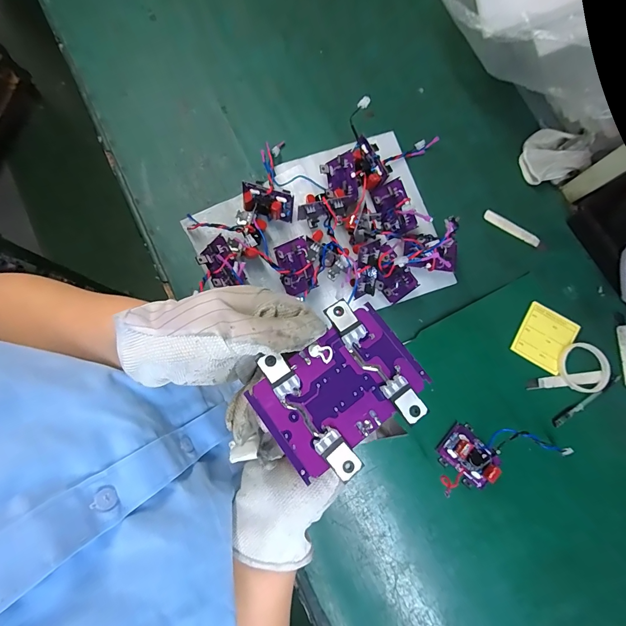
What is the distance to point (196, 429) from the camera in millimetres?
295

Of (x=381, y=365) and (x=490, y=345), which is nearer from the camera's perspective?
(x=381, y=365)

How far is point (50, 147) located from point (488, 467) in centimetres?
209.9

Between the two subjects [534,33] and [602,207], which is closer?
[534,33]

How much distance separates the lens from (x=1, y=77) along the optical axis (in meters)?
1.420

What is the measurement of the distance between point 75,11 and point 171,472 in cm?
104.5

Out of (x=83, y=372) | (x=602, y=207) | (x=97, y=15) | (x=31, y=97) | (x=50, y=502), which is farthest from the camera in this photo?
(x=31, y=97)

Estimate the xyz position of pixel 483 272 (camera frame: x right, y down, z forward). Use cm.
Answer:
(33.7, -8.1, 70.3)

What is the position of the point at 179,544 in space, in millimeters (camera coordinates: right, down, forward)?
(-78, 137, 210)

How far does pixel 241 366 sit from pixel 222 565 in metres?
0.129

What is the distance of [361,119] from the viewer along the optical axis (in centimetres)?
76.4

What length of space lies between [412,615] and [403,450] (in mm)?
262

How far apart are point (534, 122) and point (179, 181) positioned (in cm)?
74.8

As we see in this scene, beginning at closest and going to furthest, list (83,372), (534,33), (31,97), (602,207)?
(83,372), (534,33), (602,207), (31,97)

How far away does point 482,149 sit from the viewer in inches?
29.31

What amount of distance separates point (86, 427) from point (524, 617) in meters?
0.764

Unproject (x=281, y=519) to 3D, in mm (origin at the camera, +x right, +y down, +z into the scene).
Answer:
(-22, 142, 246)

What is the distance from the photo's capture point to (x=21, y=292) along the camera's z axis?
0.274m

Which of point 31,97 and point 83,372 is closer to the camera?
point 83,372

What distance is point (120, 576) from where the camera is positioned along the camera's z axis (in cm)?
18.1

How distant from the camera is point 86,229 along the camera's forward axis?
1700mm

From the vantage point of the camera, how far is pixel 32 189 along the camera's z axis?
1.635 meters

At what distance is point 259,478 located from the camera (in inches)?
10.51
